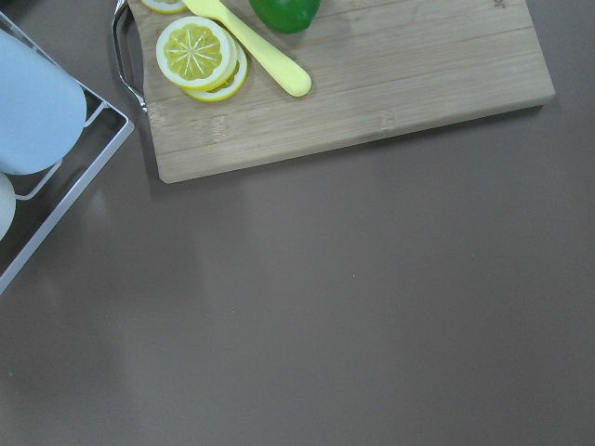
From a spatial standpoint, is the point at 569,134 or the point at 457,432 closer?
the point at 457,432

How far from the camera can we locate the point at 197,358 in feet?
1.100

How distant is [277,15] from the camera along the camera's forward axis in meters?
0.329

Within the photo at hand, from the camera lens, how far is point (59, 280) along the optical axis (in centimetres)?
34.1

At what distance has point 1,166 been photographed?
25.0cm

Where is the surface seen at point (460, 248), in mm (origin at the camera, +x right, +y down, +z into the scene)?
(132, 19, 351)

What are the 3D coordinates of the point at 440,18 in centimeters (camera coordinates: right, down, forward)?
(11.9, -17.4, 36.2)

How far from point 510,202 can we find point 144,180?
301mm

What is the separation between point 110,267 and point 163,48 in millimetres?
176

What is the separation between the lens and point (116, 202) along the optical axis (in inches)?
13.82

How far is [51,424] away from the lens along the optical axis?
0.327 metres

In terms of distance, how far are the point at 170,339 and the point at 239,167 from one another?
0.479 feet

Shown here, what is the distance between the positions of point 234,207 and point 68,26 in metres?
0.215

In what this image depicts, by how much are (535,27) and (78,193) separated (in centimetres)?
41.4

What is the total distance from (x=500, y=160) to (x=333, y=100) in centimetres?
14.9

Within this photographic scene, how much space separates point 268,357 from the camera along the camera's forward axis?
33.6cm

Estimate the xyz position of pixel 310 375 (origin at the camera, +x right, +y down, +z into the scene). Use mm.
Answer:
(9, 117, 335)

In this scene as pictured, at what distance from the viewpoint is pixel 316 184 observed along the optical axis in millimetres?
356

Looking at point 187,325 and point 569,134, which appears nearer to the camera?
point 187,325

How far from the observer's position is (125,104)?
362 mm

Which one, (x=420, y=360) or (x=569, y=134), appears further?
(x=569, y=134)
